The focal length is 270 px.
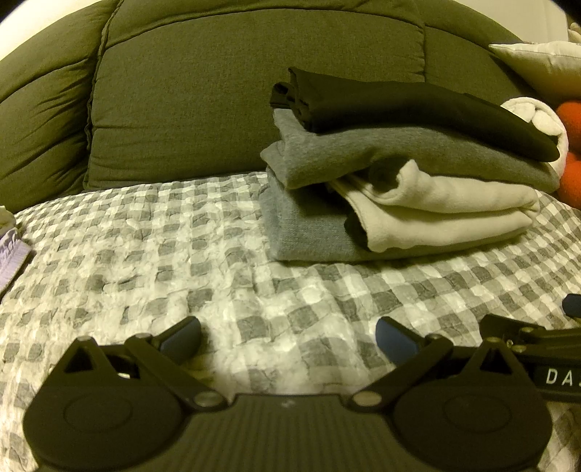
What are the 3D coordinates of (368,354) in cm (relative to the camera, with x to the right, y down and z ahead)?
(4.2, 5.1, 13.0)

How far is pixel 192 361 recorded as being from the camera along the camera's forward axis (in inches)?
5.13

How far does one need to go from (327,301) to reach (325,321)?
1.6 cm

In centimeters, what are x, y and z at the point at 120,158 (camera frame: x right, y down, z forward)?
(-23.3, -13.6, 30.9)

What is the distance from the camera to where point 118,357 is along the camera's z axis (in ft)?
0.258

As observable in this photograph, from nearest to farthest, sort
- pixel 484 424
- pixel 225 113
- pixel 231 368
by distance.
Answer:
pixel 484 424 → pixel 231 368 → pixel 225 113

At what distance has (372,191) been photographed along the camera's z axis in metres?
0.149

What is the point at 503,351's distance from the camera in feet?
0.224

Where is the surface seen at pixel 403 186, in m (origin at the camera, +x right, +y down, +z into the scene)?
(0.061, -0.037, 0.131)

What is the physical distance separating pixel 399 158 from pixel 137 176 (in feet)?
1.074

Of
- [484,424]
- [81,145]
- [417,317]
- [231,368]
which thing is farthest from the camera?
[81,145]

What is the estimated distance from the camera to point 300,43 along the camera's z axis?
0.916 feet

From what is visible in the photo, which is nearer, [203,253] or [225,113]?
[203,253]

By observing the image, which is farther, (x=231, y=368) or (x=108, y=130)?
(x=108, y=130)

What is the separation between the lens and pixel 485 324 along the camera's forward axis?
0.125m

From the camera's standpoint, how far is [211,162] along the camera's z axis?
12.66 inches

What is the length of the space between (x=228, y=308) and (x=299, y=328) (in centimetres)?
4.5

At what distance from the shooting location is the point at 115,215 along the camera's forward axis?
25.3 cm

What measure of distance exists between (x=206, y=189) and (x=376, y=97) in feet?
0.753

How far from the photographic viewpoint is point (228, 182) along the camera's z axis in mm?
315

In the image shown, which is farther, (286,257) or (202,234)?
(202,234)

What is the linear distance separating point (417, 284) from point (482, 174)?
0.317 ft

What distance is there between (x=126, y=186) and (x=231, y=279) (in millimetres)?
259
